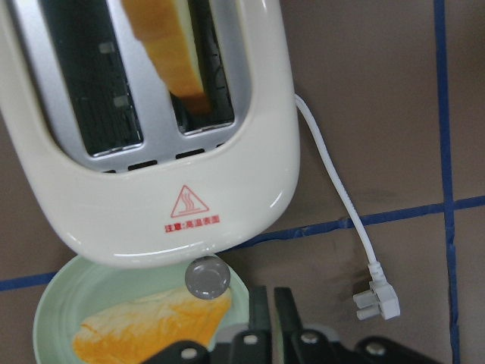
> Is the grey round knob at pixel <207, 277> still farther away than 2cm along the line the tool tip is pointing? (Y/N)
Y
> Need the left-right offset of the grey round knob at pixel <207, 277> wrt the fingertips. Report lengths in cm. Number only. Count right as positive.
-3.2
